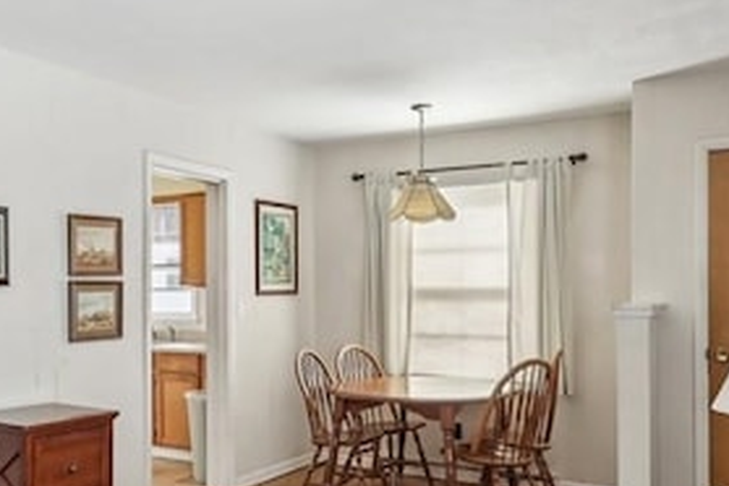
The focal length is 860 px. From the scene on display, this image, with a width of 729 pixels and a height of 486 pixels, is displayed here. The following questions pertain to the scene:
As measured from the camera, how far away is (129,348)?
4.46 meters

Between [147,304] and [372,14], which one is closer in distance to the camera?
[372,14]

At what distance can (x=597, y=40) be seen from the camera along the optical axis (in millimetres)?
4092

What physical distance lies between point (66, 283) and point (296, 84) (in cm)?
161

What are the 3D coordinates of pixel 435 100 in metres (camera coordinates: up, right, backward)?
(0.79, 0.37, -5.12)

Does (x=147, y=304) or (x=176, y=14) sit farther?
(x=147, y=304)

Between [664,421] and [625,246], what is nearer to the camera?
[664,421]

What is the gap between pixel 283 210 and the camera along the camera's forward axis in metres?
6.09

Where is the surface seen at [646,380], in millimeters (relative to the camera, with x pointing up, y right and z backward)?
(-676, 1328, -4392)

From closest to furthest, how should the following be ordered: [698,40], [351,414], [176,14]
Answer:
1. [176,14]
2. [698,40]
3. [351,414]

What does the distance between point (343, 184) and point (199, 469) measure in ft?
7.58

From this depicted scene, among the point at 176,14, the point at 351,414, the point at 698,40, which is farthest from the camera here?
the point at 351,414

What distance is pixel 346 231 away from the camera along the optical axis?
641cm

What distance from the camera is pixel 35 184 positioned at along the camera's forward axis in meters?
3.89

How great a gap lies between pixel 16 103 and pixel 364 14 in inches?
63.8

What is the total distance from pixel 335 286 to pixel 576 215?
1728mm

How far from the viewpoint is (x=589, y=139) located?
5738 mm

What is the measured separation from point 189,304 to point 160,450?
1229mm

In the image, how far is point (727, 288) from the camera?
4.67m

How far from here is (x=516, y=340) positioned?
19.1ft

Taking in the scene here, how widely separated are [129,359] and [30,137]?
1.30m

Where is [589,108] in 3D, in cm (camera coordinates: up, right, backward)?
(78, 129, -553)

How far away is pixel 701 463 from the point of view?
466 cm
